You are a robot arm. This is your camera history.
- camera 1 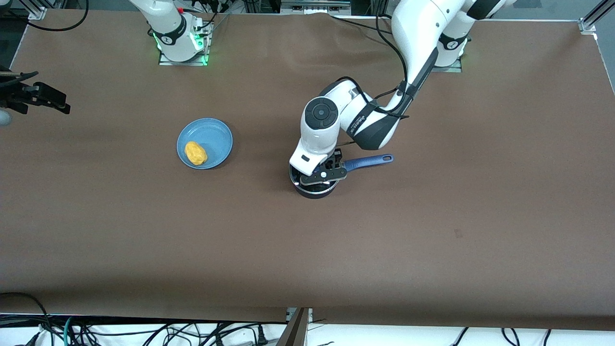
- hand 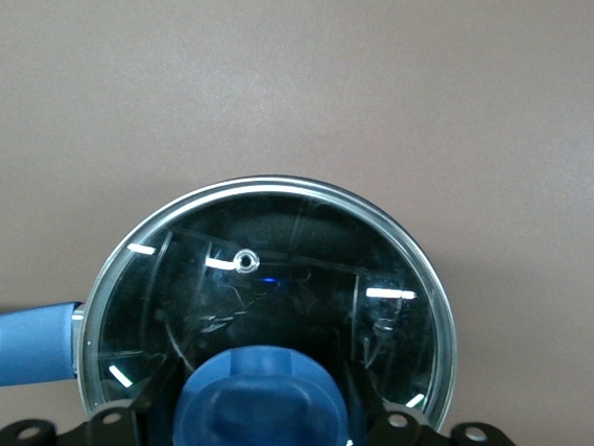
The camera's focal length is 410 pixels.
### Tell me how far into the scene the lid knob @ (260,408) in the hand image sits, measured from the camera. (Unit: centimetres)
13.3 cm.

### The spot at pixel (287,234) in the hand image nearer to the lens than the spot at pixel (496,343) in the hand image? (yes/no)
Yes.

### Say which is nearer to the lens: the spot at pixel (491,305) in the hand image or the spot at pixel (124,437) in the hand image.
The spot at pixel (124,437) in the hand image.

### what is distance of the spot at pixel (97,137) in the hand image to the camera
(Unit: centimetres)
25.3 cm.

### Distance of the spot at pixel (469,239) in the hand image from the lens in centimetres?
26.9 cm.

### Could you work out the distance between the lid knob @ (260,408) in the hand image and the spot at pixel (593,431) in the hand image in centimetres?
28.5 cm.

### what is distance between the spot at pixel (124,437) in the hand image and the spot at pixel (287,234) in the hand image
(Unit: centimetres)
10.0 cm.

